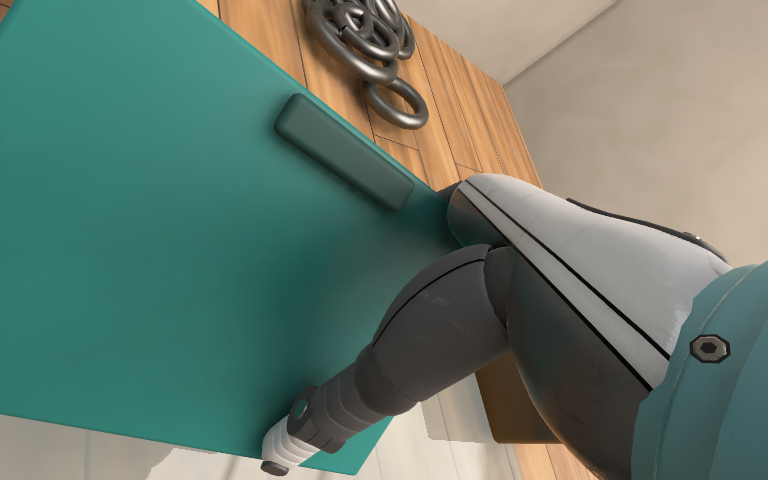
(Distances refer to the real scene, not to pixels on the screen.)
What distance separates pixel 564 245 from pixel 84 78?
0.381 ft

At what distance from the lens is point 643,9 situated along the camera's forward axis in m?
1.975

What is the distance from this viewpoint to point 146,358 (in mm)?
105

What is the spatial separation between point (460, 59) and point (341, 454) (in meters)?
0.820

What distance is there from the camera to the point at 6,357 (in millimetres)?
91

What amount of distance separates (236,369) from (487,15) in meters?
2.364

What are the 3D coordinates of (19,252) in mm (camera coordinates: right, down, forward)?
(-91, 3, 86)

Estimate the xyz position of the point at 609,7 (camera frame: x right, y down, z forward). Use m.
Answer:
(1.377, -1.420, 2.100)

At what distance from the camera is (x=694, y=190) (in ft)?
5.838

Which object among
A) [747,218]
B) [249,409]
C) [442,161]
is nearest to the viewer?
[249,409]

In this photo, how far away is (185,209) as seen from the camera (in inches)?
3.87

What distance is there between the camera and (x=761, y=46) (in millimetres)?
1632

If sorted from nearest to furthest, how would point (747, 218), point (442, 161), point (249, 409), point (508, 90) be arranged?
point (249, 409) → point (442, 161) → point (747, 218) → point (508, 90)

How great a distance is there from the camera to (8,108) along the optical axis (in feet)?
0.258

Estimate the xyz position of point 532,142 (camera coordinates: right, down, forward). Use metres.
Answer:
(1.038, -0.682, 2.403)

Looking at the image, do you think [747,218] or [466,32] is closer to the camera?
[747,218]

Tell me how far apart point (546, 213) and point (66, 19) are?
0.120m

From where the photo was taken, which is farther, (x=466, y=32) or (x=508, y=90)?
(x=508, y=90)

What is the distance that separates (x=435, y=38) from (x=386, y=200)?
0.730 meters

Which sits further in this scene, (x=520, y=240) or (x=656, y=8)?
(x=656, y=8)

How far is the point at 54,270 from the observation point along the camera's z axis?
0.296 feet

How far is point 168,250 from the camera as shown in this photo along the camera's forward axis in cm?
9.9
